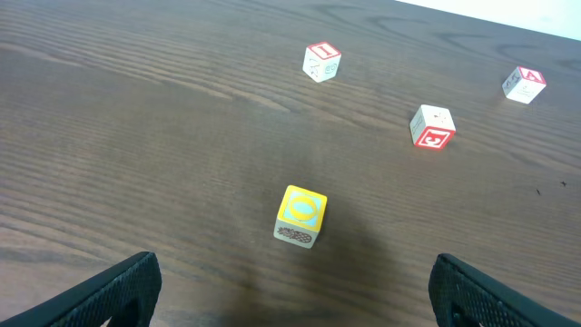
**Question:** Sweeping your eyes across the image from left to right, which do you reach first, the red-white block at x=431, y=126 or the red block at x=321, y=62?
a: the red block
b: the red-white block
**Answer:** a

**Question:** Rotate this picture by 180°. Which side is the red-white block at x=431, y=126 on relative to the red block at x=321, y=62, right or left?
a: right
b: left
**Answer:** b

**Question:** If a radar at the camera scanned the scene, which of the red block at x=321, y=62 or the yellow block at x=300, y=216 would give the longer echo delay?
a: the red block
b: the yellow block
**Answer:** a

**Question:** In a nearest-first ordering of the red block at x=321, y=62 and the yellow block at x=300, y=216 by distance from the camera, would placing the yellow block at x=300, y=216 second be correct or wrong?
a: correct
b: wrong
**Answer:** b

